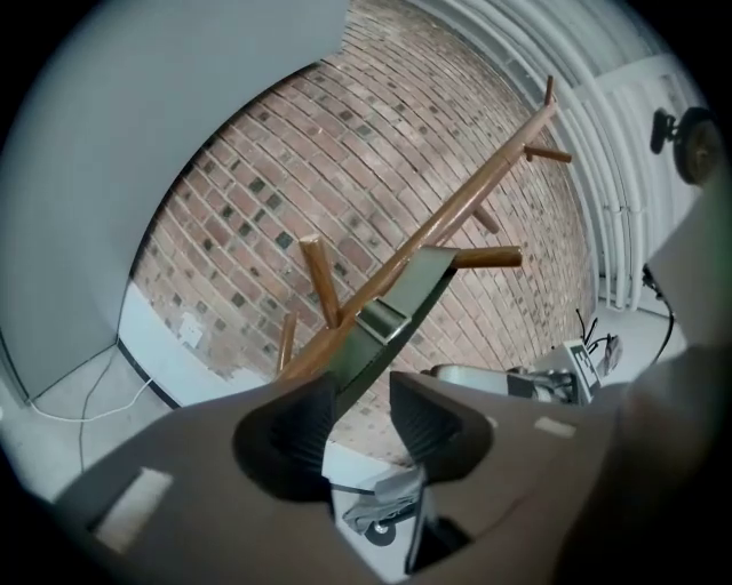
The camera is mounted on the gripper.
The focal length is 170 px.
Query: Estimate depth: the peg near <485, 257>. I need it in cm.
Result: 11.9 cm
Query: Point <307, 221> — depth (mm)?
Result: 452 mm
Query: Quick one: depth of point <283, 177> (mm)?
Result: 414 mm
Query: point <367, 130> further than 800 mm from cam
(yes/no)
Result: no
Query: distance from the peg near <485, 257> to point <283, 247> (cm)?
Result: 47.8 cm
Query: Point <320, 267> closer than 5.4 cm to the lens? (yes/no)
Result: no
